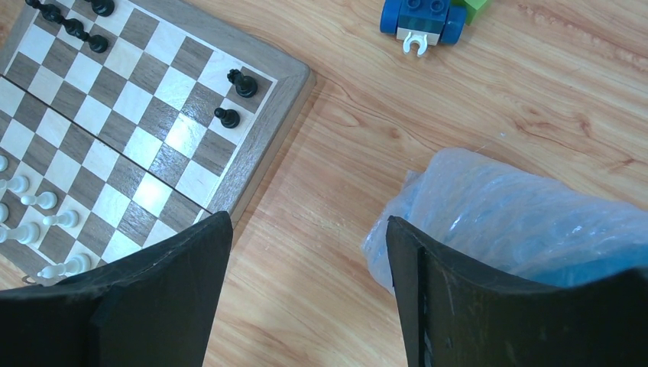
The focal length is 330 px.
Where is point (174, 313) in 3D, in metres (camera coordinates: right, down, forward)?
(-0.042, 0.038, 0.093)

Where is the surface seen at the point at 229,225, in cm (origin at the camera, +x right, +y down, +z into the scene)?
(-4.1, 2.0, 14.6)

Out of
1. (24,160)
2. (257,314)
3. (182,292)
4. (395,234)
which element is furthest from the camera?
(24,160)

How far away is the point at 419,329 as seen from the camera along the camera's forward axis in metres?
0.098

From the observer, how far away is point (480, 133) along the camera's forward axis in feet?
0.850

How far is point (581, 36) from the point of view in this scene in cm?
24.9

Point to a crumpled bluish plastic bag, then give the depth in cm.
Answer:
[520,214], 21.4 cm

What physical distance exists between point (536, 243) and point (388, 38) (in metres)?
0.191

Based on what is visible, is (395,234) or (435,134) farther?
(435,134)

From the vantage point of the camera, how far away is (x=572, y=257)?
0.205 metres

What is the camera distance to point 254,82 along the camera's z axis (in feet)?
0.863

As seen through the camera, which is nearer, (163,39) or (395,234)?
(395,234)

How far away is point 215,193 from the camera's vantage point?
0.269 metres

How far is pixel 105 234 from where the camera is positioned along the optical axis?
0.287m

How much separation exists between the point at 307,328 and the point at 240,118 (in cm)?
18.4

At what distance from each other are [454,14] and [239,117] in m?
0.181

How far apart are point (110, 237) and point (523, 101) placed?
14.25 inches

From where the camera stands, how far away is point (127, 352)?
0.071 metres
